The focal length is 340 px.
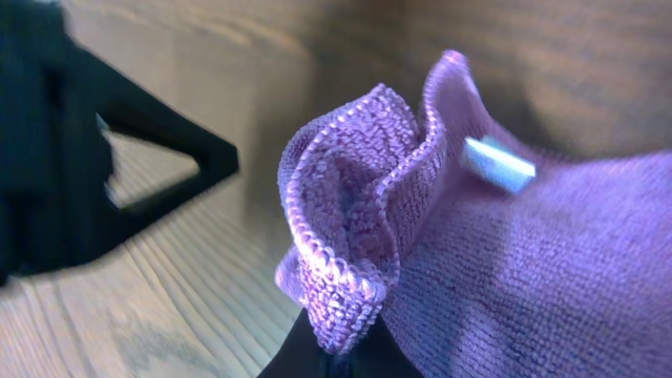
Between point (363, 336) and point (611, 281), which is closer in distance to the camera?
point (363, 336)

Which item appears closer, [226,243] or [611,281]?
[611,281]

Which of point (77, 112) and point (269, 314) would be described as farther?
point (269, 314)

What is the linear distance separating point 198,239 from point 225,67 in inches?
4.96

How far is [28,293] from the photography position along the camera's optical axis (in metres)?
0.291

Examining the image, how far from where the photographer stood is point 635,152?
121 millimetres

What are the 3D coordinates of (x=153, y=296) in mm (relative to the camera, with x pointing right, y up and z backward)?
(-115, -70, -217)

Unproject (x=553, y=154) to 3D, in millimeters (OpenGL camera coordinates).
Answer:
(87, 13, -133)

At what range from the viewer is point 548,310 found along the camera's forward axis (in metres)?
0.115

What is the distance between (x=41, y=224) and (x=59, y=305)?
0.817ft

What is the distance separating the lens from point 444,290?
0.128 metres

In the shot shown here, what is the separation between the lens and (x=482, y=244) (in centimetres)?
13.0

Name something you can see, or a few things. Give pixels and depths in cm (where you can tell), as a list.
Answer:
- violet-purple microfibre cloth [504, 274]
- small white tag [499, 166]: 12.8 cm

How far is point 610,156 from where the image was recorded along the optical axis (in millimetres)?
124

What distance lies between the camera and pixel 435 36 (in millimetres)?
173

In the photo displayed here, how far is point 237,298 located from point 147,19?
0.298m

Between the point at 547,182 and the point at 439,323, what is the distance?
0.223 ft

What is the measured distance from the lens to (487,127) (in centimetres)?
13.4
